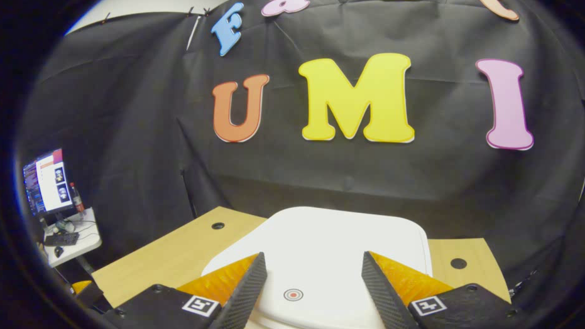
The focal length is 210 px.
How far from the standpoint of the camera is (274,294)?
0.112 metres

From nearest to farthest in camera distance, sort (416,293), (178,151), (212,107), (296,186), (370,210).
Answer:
(416,293)
(370,210)
(296,186)
(212,107)
(178,151)

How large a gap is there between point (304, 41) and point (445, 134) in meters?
0.568

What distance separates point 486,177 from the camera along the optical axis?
1.163 ft

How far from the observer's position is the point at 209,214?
0.859 meters

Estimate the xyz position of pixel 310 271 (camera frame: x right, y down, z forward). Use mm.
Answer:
(11, 96, 137)

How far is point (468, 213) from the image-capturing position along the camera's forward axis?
1.346ft

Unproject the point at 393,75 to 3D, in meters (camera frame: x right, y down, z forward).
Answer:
(0.273, -0.292, 0.458)

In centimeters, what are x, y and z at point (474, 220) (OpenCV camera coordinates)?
(55.9, 19.5, 40.2)

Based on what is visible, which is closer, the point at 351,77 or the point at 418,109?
the point at 418,109

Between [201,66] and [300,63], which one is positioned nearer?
[300,63]

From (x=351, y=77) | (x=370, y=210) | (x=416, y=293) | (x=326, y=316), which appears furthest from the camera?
(x=370, y=210)

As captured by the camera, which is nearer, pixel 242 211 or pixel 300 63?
pixel 300 63

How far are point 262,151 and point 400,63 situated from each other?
0.580 metres

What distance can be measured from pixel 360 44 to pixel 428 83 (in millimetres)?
243

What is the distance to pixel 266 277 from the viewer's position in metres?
0.130

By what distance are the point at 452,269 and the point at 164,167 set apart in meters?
1.322

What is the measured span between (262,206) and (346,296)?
73.7 cm

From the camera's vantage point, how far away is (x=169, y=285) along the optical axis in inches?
15.20

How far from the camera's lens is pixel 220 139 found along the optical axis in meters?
0.859

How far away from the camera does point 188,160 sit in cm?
100.7

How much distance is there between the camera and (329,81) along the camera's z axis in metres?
0.563

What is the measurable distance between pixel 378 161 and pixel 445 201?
9.84 inches
